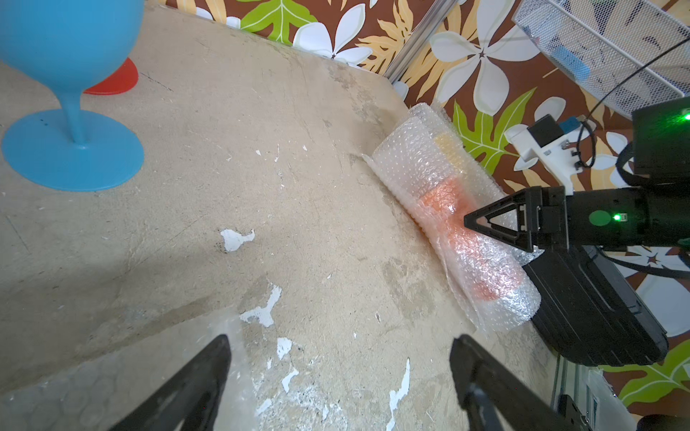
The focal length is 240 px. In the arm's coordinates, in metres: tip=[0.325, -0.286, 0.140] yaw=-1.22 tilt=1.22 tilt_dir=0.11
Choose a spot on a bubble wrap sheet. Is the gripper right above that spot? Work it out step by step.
Bubble wrap sheet: pixel (439, 183)
Spot straight below the gripper: (251, 384)
Offset right in the picture ≈ 0.194 m
Offset up in the picture ≈ 0.229 m
Picture right, in the arm's axes = (cos(yaw), sin(yaw)) = (cos(-1.22), sin(-1.22)) = (0.344, -0.939)
Picture up, in the arm's axes = (-sin(yaw), cos(yaw)) = (0.939, 0.344)
Move = offset right * picture right + offset up * picture up = 0.194 * (0.344, -0.939) + 0.229 * (0.939, 0.344) = (0.282, -0.103) m
Target = tip + move = (0.325, -0.286) + (0.282, -0.103) = (0.607, -0.389) m
Length of the move = sqrt(0.282^2 + (-0.103)^2) = 0.300 m
Lined up (within 0.02 m)? 0.300 >= 0.02, so no
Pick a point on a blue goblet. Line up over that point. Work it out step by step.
Blue goblet: pixel (65, 41)
Spot straight below the gripper: (251, 384)
Offset right in the picture ≈ -0.141 m
Offset up in the picture ≈ 0.105 m
Picture right, in the arm's axes = (cos(yaw), sin(yaw)) = (cos(-1.22), sin(-1.22)) = (0.344, -0.939)
Picture up, in the arm's axes = (-sin(yaw), cos(yaw)) = (0.939, 0.344)
Move = offset right * picture right + offset up * picture up = -0.141 * (0.344, -0.939) + 0.105 * (0.939, 0.344) = (0.050, 0.169) m
Target = tip + move = (0.325, -0.286) + (0.050, 0.169) = (0.375, -0.117) m
Length of the move = sqrt(0.050^2 + 0.169^2) = 0.176 m
Lined up before the move (within 0.02 m)? 0.176 >= 0.02, so no
